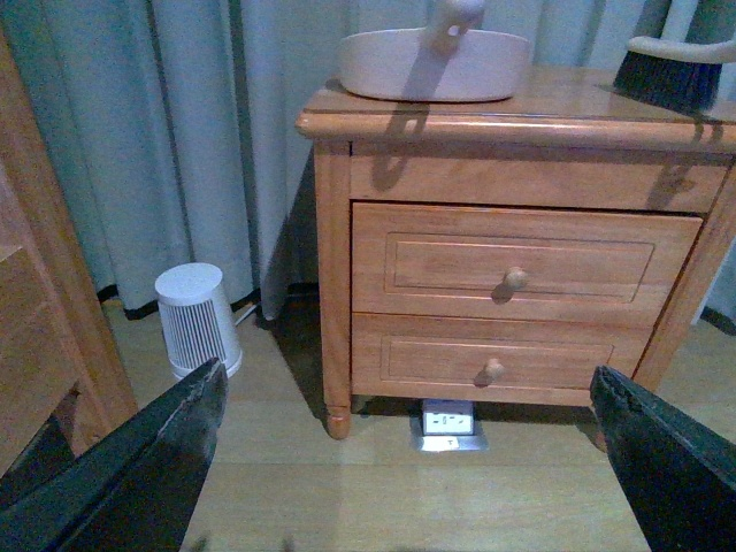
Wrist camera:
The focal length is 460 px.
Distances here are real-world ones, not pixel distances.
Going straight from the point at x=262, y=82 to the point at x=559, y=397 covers 64.6 cm.
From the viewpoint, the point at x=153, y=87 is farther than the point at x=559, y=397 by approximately 11.2 cm.
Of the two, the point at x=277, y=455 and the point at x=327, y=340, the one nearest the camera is the point at x=327, y=340.
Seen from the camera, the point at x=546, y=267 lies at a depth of 51.7 cm.
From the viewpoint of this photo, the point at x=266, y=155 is 77.8 cm away.
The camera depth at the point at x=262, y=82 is 71.9 cm.
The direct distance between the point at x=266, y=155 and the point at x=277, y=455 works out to 48.6 cm.
